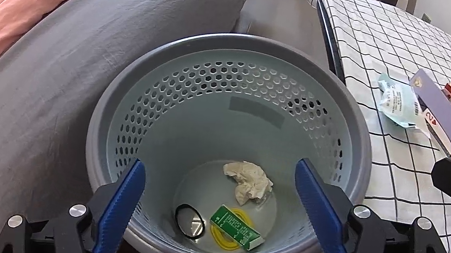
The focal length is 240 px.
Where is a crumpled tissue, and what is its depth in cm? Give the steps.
Location: (250, 181)
Endpoints: (235, 186), (264, 173)
Size in pixels = √((264 - 235)² + (186 - 173)²) = 32 px
Physical size ≈ 5.7 cm
Depth = focal length × physical size / size in pixels = 240 × 5.7 / 32 = 42.8 cm
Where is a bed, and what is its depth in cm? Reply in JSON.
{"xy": [103, 6], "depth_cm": 31.5}
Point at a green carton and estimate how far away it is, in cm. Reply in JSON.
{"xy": [236, 227], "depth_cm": 31.9}
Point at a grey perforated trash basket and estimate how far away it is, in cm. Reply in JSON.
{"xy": [157, 75], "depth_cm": 27.7}
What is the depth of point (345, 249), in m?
0.057
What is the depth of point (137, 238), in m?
0.133
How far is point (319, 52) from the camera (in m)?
1.127
